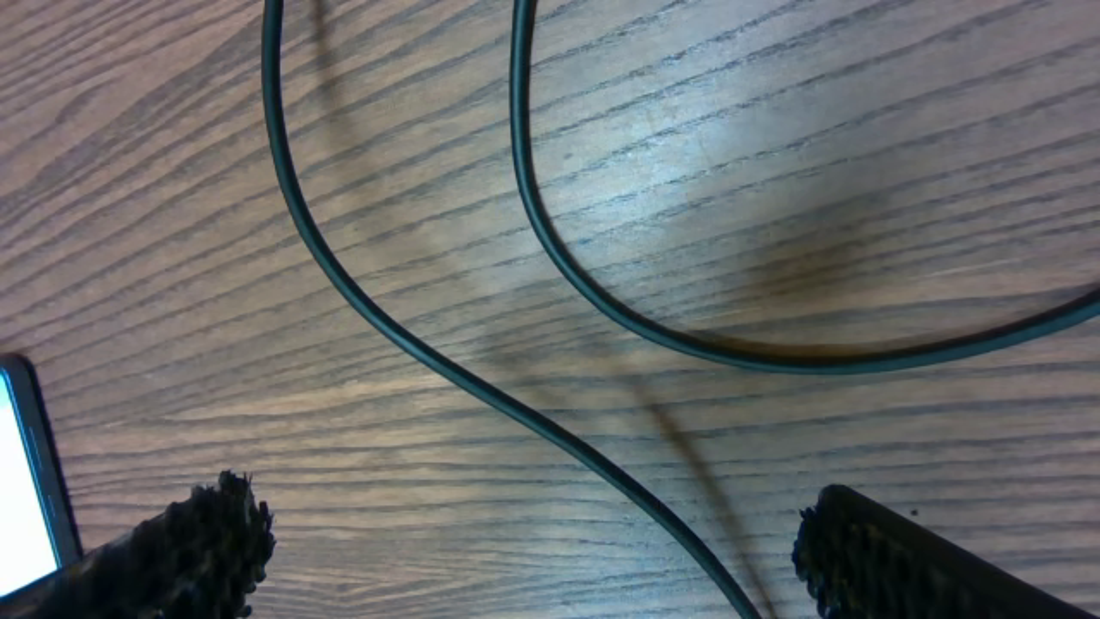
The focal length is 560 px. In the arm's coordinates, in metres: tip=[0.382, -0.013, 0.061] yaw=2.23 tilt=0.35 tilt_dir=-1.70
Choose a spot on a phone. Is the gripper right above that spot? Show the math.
Phone: pixel (40, 542)
Where the gripper would land: (606, 386)
Gap right in the image: about -0.234 m
Gap up in the image: about -0.088 m
Image right, in the arm's axes = (cos(yaw), sin(yaw)) = (cos(2.23), sin(2.23)) = (-0.612, 0.790)
Image up, in the arm's axes = (-sin(yaw), cos(yaw)) = (-0.790, -0.612)
Move = gap right * image right + gap up * image up = -0.234 * (-0.612, 0.790) + (-0.088) * (-0.790, -0.612) = (0.213, -0.131) m
Target = tip + move = (0.382, -0.013) + (0.213, -0.131) = (0.595, -0.144) m
Length of the move = sqrt(0.213^2 + (-0.131)^2) = 0.250 m
Lined up (within 0.02 m)? 0.250 >= 0.02, so no
